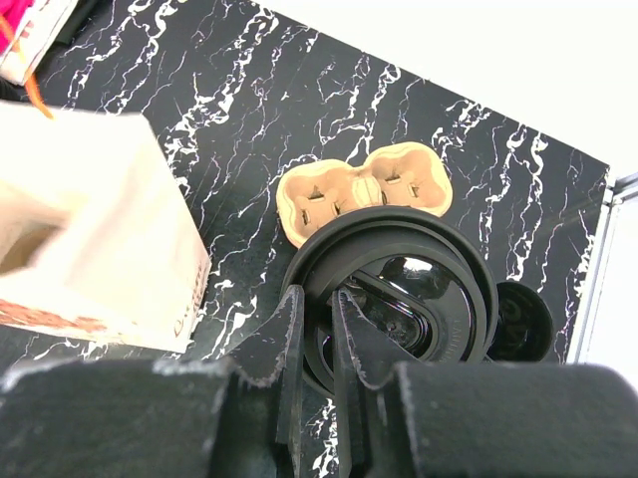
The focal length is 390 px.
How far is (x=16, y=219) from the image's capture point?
0.355 meters

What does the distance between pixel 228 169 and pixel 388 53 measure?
30.4cm

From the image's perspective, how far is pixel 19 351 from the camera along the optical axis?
0.449 metres

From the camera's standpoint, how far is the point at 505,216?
0.567 meters

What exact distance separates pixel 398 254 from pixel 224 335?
386mm

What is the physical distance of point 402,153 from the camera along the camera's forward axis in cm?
49.8

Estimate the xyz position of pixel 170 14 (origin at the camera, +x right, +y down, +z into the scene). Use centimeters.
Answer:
(-22.9, -34.6, 58.3)

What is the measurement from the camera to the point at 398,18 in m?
0.532

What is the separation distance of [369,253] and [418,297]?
0.028 metres

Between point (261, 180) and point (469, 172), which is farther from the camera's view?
point (469, 172)

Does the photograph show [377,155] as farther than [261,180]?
No

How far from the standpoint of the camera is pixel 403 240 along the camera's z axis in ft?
0.466

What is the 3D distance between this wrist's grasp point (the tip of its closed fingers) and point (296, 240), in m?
0.304

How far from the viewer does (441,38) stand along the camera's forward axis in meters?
0.534

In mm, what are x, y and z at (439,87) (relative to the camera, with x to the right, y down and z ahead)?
(182, -245, 608)

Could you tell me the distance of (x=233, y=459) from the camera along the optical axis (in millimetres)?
46

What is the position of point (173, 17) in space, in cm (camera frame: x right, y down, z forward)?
(-22.4, -34.1, 58.2)

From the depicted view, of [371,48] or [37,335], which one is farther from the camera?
[371,48]

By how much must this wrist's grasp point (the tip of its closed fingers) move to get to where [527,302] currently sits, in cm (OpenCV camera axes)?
(21.6, 4.2, 25.6)

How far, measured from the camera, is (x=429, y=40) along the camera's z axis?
54.5 cm

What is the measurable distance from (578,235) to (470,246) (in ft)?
1.751

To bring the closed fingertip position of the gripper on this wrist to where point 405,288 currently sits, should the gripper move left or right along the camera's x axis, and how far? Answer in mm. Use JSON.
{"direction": "right", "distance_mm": 33}

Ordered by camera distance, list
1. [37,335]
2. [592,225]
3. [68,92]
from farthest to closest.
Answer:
[592,225] → [68,92] → [37,335]

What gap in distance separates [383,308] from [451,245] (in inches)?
1.41

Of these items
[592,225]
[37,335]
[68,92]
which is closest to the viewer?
[37,335]

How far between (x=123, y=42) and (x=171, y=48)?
69mm

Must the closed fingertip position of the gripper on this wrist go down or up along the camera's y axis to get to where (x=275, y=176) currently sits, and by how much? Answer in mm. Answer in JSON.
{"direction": "up", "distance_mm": 111}
